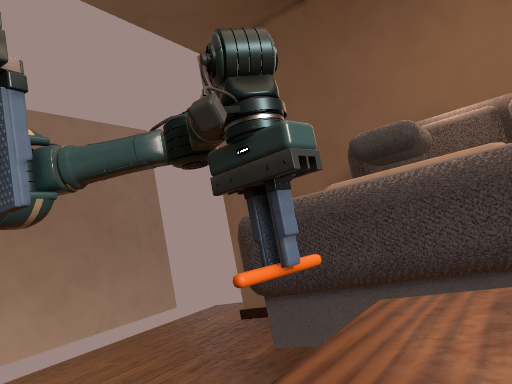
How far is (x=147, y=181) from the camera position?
6.132 meters

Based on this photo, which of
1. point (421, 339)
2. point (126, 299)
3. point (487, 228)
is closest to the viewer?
point (421, 339)

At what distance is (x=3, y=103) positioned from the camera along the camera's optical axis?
0.250 meters

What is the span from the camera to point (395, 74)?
3.262 m

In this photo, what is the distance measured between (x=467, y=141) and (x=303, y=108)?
1487 millimetres

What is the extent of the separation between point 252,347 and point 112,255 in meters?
3.145

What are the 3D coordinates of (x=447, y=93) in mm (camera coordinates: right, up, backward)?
(1414, 727, -3062)

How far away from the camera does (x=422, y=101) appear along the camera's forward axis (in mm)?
3154

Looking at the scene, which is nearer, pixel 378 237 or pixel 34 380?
pixel 378 237

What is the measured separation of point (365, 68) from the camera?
11.117 ft

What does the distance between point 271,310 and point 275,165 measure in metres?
1.468

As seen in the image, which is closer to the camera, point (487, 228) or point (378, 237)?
point (487, 228)

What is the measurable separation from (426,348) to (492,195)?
2.891 feet

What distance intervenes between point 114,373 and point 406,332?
265.6cm

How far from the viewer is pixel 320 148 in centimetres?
359.4

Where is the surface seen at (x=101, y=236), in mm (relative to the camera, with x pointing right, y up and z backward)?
(-1955, -563, -5249)

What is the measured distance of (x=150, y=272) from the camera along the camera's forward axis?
5779mm

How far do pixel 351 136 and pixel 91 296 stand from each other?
356.5 cm

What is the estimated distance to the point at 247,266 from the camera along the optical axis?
1.735 m

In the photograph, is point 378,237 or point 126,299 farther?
point 126,299

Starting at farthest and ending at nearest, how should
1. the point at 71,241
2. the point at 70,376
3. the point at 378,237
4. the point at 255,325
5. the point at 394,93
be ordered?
the point at 71,241 → the point at 255,325 → the point at 394,93 → the point at 70,376 → the point at 378,237

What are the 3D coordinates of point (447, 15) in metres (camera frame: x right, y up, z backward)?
(1.415, 1.304, -3.065)

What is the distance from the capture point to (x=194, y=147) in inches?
25.65
